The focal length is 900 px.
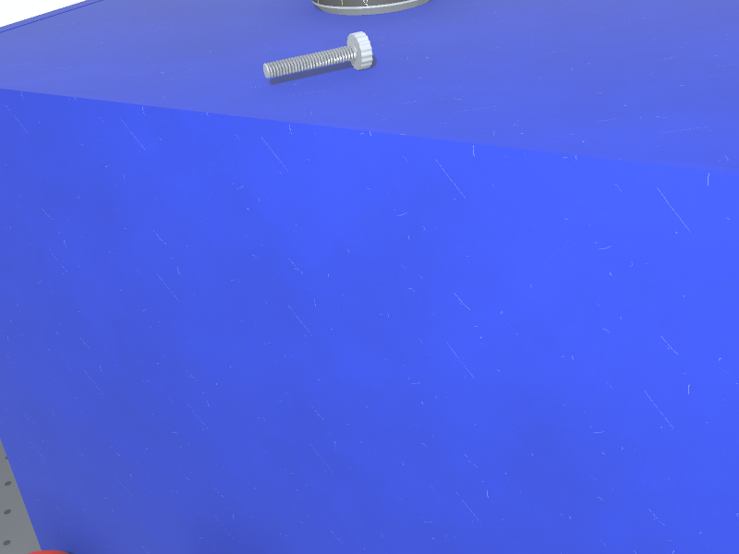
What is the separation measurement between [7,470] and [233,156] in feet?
1.561

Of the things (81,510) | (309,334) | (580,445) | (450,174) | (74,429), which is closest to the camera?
(450,174)

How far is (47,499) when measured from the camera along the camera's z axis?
21.56 inches

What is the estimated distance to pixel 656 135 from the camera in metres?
0.269

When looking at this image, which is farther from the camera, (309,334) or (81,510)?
(81,510)

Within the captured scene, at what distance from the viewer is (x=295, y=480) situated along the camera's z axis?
1.333 feet

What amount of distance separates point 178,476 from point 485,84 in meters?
0.255

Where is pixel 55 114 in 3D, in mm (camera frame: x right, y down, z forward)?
(-130, -68, 375)

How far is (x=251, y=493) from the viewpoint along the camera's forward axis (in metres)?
0.429

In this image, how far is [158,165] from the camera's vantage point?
0.357 m

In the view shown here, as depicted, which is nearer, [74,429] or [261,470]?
[261,470]

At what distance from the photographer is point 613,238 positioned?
10.53 inches

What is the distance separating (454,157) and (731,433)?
120 mm

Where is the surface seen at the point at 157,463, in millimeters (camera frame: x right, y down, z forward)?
(-108, 95, 461)

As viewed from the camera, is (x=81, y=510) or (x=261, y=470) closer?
(x=261, y=470)

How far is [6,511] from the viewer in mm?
660

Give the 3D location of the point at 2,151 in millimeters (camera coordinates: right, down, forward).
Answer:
(-166, -56, 407)

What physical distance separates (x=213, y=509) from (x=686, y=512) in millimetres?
242

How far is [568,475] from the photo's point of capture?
32.0 cm

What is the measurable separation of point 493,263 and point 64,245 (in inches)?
8.59

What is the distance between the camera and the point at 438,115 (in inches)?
11.92

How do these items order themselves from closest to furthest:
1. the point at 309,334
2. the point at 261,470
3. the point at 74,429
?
the point at 309,334
the point at 261,470
the point at 74,429

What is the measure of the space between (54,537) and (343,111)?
386 mm
